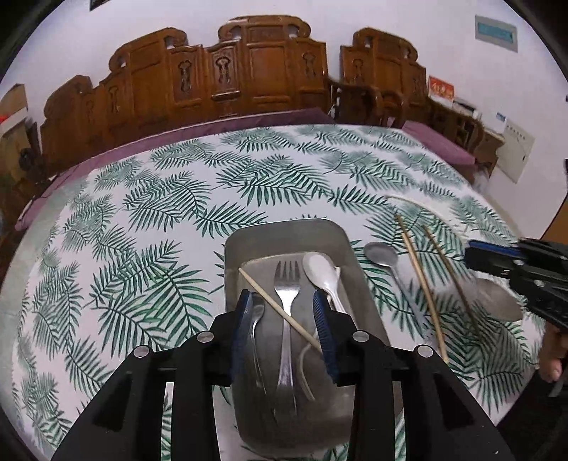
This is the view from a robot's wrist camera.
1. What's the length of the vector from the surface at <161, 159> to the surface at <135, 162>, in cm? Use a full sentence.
The direct distance between the surface at <161, 159> and the surface at <135, 162> works out to 9.9 centimeters.
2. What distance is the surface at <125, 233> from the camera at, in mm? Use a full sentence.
The camera sees the surface at <125, 233> at a depth of 297 millimeters.
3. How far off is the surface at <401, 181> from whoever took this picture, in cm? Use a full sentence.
The depth of the surface at <401, 181> is 39.3 centimeters.
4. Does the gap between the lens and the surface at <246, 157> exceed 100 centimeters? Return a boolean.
false
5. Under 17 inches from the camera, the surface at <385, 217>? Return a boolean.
true
